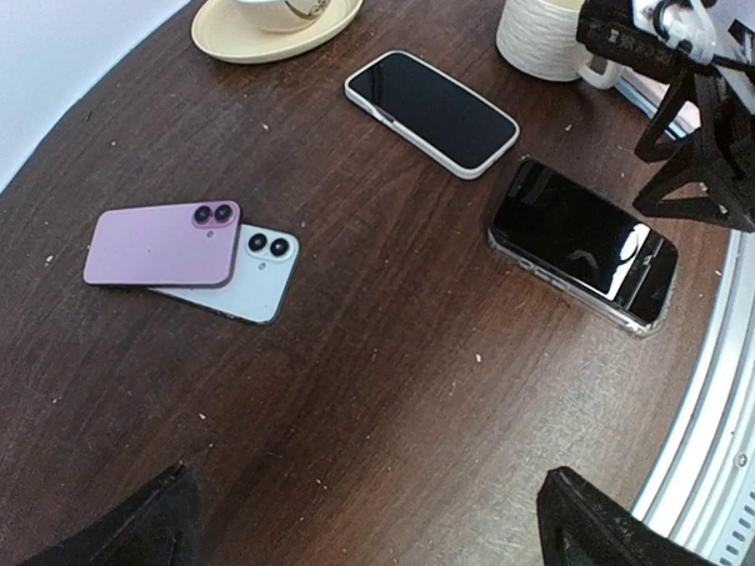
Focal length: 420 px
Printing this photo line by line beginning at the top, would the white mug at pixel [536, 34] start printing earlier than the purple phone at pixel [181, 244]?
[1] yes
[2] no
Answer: [1]
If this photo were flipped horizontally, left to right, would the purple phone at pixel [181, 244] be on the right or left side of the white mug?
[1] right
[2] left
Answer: [1]
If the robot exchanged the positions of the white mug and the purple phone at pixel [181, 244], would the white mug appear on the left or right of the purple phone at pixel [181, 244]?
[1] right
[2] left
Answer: [2]
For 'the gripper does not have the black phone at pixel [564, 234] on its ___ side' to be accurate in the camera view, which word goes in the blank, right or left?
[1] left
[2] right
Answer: [1]
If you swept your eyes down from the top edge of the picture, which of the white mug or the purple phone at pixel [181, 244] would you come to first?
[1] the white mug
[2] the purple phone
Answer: [1]
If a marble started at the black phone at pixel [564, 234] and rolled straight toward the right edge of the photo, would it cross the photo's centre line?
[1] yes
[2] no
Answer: [2]
